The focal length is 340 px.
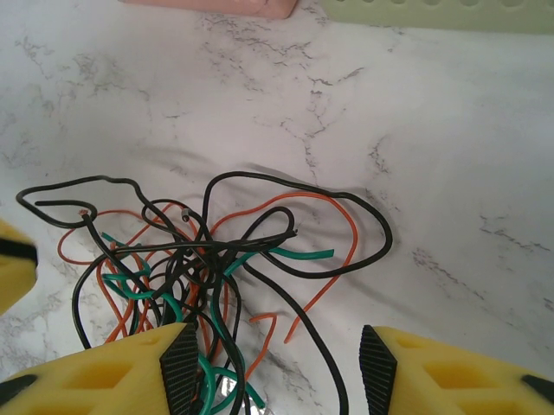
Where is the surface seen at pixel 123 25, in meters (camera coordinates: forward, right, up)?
(0.291, -0.132, 0.159)

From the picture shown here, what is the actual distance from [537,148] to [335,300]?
101 mm

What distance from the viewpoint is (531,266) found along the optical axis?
0.406 ft

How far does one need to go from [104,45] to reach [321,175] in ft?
0.820

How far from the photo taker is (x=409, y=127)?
15.7cm

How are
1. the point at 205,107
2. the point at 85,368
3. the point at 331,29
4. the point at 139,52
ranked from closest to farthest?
the point at 85,368 → the point at 331,29 → the point at 205,107 → the point at 139,52

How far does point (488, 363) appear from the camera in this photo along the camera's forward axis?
0.068 meters

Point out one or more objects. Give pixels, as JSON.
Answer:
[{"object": "cables", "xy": [200, 260]}]

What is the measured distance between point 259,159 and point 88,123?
177mm

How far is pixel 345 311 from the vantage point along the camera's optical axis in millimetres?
151

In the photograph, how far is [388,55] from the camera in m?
0.170

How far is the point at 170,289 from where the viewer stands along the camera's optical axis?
0.172m

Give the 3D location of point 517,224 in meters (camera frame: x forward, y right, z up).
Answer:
(0.129, 0.091, -0.005)

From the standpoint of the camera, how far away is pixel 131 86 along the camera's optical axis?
0.265 m

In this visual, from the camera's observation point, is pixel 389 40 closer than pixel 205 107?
Yes

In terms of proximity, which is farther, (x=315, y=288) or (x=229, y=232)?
(x=229, y=232)

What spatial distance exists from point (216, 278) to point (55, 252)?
0.165 m

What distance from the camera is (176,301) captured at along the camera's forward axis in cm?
17.3
